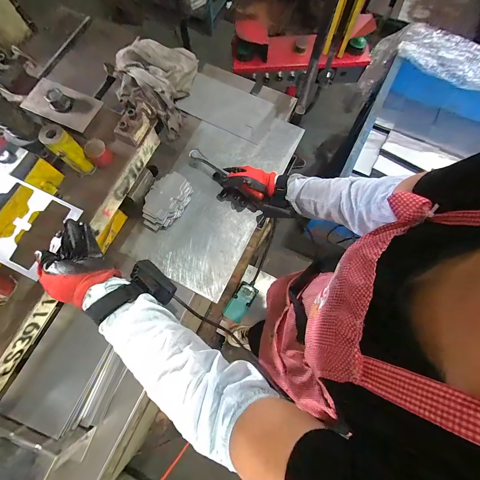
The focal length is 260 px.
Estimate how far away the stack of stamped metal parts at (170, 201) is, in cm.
60.2
